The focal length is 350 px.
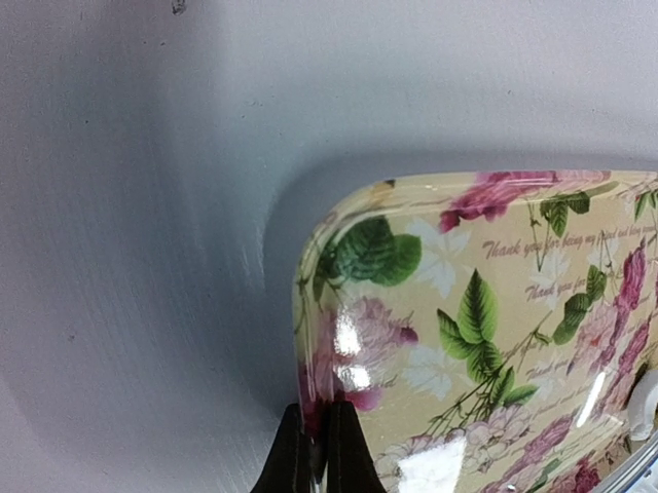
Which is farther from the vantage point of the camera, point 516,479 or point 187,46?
point 516,479

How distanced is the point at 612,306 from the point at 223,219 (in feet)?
0.538

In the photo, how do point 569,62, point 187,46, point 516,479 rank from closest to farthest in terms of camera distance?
point 187,46, point 569,62, point 516,479

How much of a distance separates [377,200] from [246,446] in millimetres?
87

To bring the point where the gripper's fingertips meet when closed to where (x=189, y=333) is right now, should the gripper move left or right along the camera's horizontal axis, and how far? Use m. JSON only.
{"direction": "left", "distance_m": 0.035}

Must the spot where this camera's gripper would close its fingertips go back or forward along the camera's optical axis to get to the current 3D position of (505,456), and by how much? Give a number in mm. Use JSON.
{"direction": "forward", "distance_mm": 32}

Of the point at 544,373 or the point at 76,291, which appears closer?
the point at 76,291

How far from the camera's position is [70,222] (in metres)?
0.073

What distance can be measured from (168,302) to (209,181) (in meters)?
0.033

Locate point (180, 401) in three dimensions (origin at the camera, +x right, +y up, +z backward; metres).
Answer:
(-0.041, -0.047, -0.090)

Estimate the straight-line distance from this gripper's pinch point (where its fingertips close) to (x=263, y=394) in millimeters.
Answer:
18

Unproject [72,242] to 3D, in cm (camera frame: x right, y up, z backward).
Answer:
(-6.4, -0.1, -7.5)

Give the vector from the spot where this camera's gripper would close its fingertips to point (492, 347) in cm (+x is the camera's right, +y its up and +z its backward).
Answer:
(5.8, 1.6, -1.0)

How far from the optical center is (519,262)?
9.8 cm

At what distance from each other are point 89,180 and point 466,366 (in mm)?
123

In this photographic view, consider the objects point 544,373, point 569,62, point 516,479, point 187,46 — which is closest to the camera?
point 187,46

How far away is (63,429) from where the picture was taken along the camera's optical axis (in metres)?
0.084

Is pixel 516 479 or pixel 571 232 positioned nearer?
pixel 571 232

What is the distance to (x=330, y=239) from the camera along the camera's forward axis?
8.5 cm

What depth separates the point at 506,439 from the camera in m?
0.121

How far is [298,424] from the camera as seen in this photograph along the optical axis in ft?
0.262

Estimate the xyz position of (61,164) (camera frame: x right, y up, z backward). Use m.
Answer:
(-0.065, 0.019, -0.070)

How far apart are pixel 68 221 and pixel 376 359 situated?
9.2cm

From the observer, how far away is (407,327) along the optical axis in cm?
9.4

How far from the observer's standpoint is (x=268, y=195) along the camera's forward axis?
0.274 ft

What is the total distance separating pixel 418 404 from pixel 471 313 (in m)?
0.034

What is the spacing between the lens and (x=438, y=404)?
0.105 m
